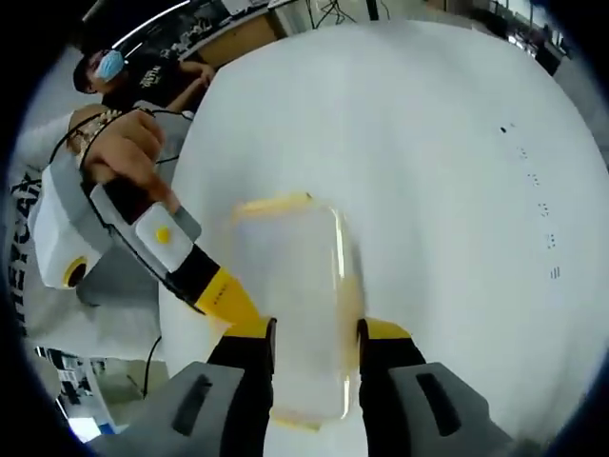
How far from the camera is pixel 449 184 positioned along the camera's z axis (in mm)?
174

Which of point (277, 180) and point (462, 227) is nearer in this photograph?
point (462, 227)

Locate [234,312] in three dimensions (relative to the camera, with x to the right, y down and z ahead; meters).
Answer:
(-0.040, 0.041, 0.093)

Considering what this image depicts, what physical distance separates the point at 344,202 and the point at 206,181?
0.225 meters

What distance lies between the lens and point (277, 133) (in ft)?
0.856

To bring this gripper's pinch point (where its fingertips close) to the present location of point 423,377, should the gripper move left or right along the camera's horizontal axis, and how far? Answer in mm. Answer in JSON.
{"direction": "right", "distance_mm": 28}

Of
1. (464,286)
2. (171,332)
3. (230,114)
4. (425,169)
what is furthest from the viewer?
(230,114)

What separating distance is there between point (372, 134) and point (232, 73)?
461mm

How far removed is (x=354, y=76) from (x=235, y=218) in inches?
11.36

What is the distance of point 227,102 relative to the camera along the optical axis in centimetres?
33.9

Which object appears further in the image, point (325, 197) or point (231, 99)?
point (231, 99)

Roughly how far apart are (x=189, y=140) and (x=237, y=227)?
28.1cm

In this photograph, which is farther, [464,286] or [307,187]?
[307,187]

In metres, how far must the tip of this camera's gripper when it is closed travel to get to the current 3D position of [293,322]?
0.078

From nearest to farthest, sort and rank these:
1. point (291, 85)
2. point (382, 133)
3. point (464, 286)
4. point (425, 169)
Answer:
1. point (464, 286)
2. point (425, 169)
3. point (382, 133)
4. point (291, 85)

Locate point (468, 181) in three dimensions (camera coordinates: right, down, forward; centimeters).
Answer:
(17.2, -5.6, 16.8)

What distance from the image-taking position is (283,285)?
0.666ft

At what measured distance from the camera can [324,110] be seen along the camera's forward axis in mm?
247

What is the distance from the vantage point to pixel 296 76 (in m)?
0.293

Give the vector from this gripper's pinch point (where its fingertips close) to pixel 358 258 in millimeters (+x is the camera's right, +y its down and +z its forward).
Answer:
(33, -30, 60)

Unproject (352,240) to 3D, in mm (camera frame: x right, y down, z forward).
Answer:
(39, 8, 194)

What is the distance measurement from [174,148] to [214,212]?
0.273 metres

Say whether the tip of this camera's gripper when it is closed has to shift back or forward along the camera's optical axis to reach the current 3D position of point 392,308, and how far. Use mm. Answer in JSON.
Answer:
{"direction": "forward", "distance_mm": 39}

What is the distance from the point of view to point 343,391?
15.6cm

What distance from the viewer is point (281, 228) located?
0.219 meters

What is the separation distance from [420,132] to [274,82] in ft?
0.941

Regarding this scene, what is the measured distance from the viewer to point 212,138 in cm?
31.4
